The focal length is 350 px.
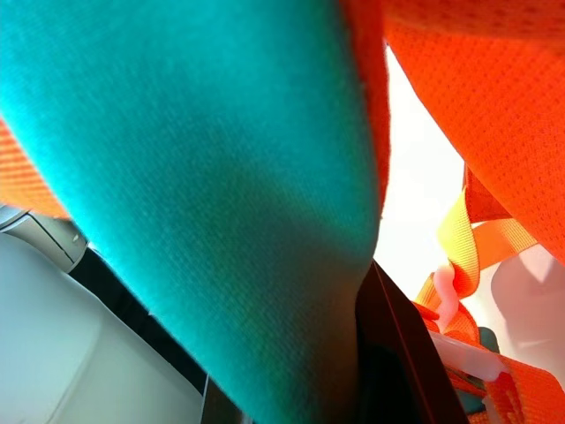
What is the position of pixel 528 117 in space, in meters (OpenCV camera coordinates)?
(0.055, -0.021, 0.075)

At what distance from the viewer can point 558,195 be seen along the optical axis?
8.4 centimetres

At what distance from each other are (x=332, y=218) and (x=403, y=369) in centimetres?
2.8

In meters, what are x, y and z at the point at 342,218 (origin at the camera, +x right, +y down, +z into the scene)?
(0.011, 0.001, 0.057)

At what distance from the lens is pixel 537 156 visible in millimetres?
80

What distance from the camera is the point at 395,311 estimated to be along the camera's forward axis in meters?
0.07

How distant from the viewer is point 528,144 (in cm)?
8.0

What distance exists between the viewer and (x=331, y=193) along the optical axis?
0.06 m

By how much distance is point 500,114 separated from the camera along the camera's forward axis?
0.258 feet

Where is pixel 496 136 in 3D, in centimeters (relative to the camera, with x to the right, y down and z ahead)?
(5.2, -1.8, 8.3)

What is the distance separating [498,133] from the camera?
0.269ft

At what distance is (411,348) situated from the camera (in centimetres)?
6.2

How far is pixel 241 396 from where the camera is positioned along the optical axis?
0.182 feet
